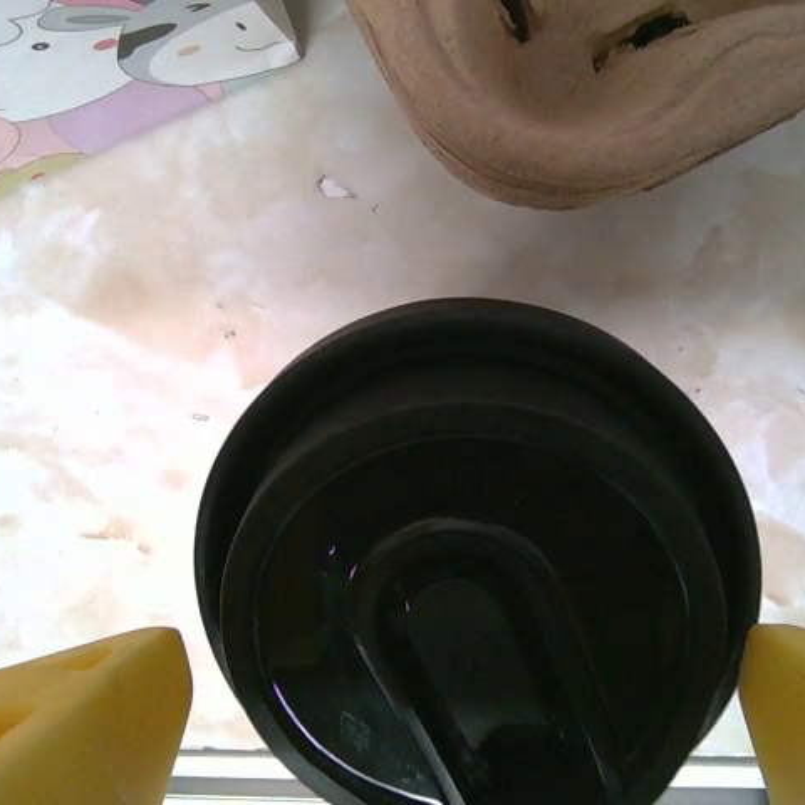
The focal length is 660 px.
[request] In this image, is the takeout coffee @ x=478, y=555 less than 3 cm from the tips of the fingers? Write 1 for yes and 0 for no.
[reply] 1
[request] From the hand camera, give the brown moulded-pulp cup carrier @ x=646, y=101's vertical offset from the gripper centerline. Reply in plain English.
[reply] 7.1 cm up relative to the gripper axis.
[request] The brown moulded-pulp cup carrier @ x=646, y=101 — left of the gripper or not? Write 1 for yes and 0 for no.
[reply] 0
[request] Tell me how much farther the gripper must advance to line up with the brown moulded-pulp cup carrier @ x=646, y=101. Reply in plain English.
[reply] About 5.5 cm along the axis.
